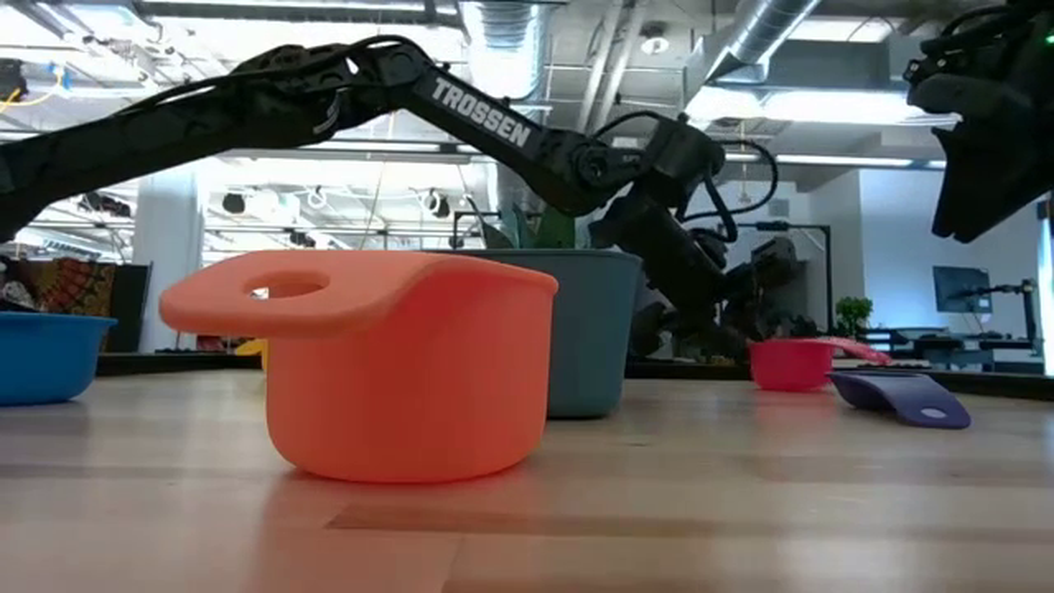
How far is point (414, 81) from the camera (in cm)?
45.1
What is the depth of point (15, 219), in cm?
39.6
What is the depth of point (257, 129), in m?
0.425
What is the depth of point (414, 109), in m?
0.478
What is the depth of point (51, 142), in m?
0.384
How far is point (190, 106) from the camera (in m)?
0.408
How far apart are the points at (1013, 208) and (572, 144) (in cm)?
33.5
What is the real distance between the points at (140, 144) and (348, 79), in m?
0.158
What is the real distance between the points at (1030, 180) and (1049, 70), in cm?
8.2
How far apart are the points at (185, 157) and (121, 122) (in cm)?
4.6
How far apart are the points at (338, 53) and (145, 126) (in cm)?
15.2
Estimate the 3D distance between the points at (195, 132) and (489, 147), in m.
0.231
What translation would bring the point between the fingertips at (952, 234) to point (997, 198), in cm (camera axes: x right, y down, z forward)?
2.8, -2.7, -0.7
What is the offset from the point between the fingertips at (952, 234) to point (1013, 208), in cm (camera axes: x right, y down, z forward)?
3.3, -1.8, -1.6
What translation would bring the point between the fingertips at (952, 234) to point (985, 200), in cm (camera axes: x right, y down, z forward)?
-0.7, -2.0, -3.8
